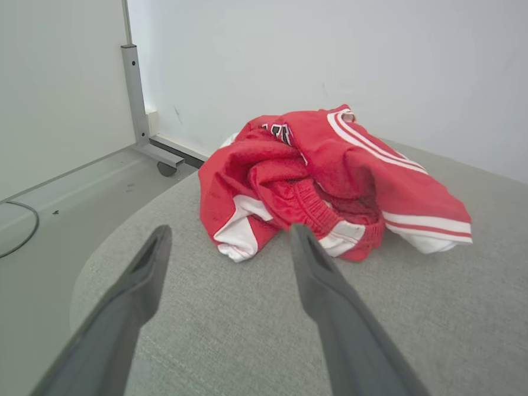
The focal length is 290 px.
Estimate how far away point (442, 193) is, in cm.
24.1
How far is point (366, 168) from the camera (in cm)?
23.8
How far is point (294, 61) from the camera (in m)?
0.672
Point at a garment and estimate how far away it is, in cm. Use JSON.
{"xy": [301, 170], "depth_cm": 27.8}
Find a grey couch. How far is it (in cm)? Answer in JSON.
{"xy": [488, 308], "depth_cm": 22.3}
